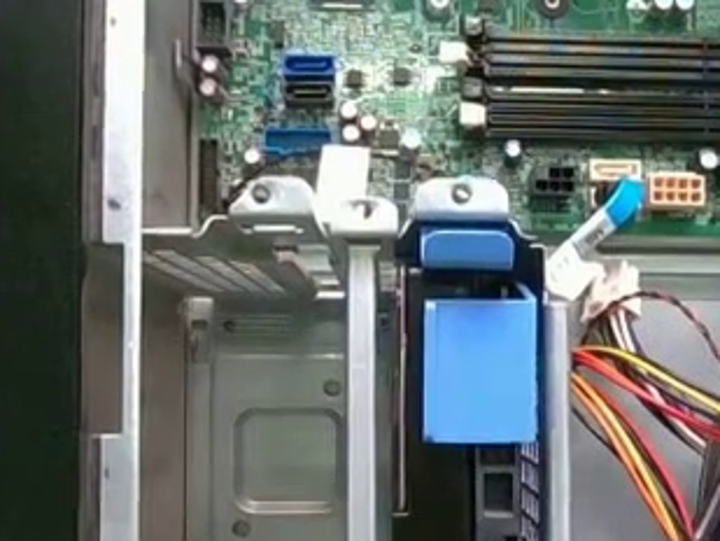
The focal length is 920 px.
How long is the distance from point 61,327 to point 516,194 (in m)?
0.192

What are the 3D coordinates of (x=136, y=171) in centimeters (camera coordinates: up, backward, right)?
(1.7, -16.5, -3.8)

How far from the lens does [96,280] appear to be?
0.525 ft

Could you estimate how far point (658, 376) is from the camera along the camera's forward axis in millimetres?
256

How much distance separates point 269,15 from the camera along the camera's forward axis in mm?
324

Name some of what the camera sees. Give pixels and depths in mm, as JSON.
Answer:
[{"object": "disk", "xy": [483, 481], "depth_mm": 170}]

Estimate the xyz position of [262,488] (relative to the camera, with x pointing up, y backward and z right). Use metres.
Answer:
(-0.076, -0.322, -0.034)

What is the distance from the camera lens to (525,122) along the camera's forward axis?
312 mm

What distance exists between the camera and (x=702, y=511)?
25.3 centimetres

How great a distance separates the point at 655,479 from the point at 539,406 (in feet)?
0.300

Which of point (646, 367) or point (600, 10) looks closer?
point (646, 367)

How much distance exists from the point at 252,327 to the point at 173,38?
99 mm

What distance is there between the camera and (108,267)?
0.161 meters

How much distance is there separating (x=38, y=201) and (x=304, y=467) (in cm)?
18.7

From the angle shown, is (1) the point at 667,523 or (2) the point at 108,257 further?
(1) the point at 667,523

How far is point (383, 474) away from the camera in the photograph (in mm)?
171

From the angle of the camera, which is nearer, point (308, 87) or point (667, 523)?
point (667, 523)

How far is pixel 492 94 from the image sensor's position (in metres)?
0.312
